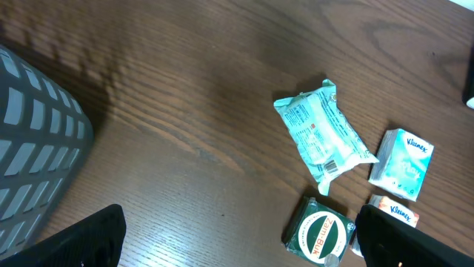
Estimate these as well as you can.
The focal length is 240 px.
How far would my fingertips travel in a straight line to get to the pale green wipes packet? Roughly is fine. 207 mm.
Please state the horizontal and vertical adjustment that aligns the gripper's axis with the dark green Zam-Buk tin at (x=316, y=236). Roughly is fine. Right by 87 mm, down by 149 mm.
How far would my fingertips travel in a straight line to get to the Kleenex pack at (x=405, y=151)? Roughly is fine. 277 mm.
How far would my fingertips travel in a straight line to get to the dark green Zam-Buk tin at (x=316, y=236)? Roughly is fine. 209 mm.
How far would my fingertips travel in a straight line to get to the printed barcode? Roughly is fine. 206 mm.
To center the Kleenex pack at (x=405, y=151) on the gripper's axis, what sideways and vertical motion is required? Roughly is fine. Right by 200 mm, down by 73 mm.
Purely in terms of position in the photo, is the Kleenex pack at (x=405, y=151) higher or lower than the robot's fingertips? Higher.
